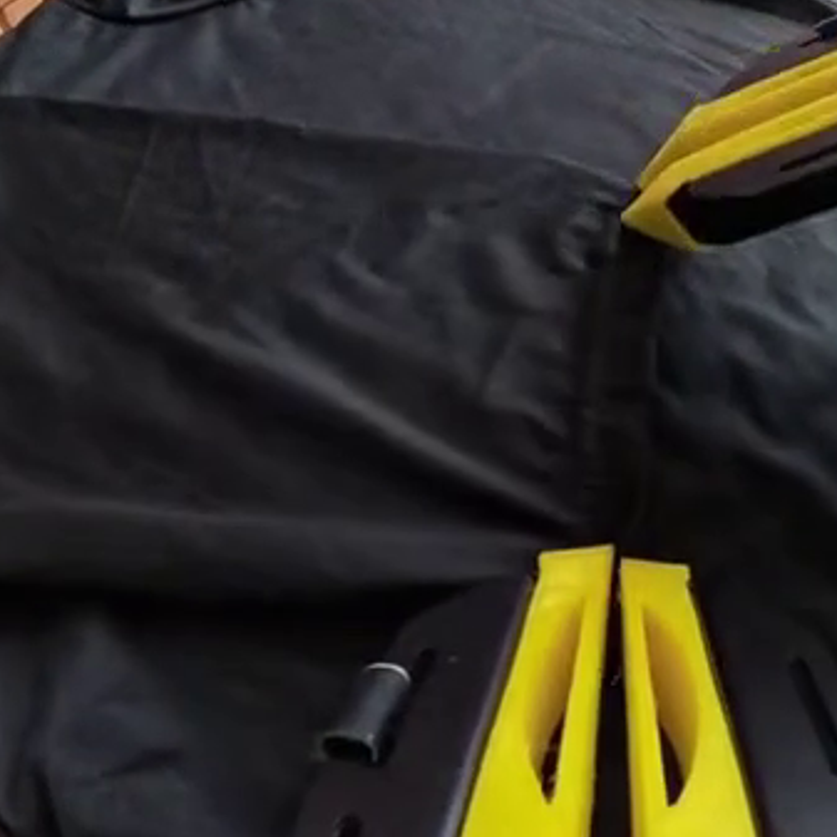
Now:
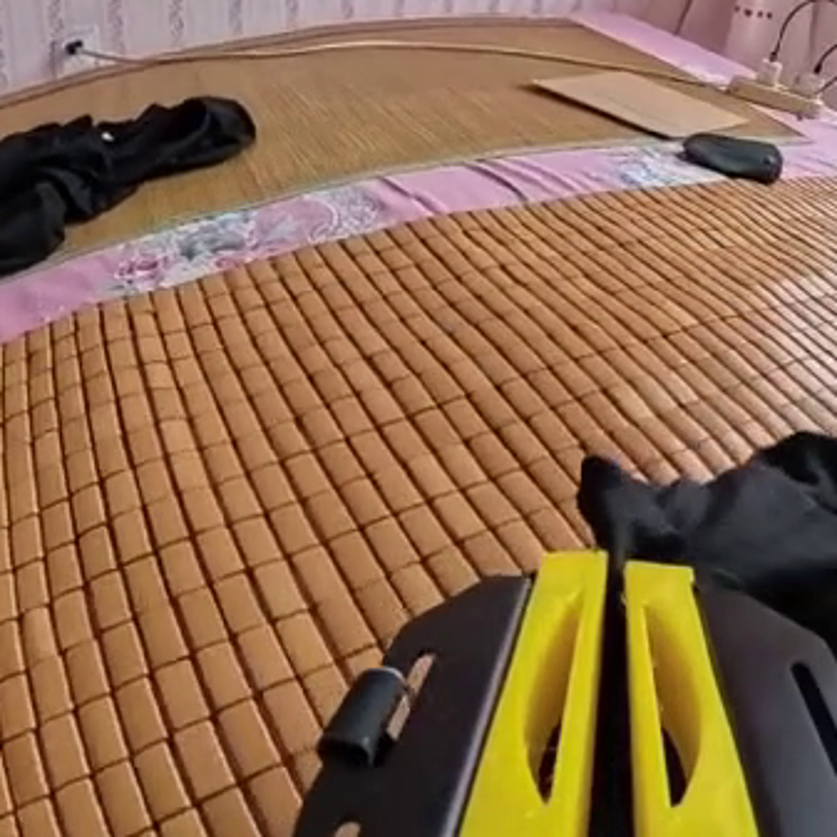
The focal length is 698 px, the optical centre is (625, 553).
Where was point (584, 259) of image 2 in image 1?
out of view
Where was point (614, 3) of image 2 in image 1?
out of view
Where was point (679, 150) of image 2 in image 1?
out of view
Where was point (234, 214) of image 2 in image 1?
out of view
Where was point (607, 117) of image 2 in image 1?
out of view
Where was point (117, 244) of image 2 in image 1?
out of view
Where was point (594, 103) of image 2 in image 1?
out of view
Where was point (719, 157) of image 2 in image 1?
out of view
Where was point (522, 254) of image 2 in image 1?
out of view
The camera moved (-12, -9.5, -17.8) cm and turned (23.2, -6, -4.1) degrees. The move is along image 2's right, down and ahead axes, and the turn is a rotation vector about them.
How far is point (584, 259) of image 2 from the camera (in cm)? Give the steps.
In image 1: out of view, so can't triangulate
Depth by eye ≈ 71.7 cm
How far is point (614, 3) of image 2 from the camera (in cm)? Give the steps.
In image 1: out of view, so can't triangulate
Depth by eye ≈ 172.9 cm
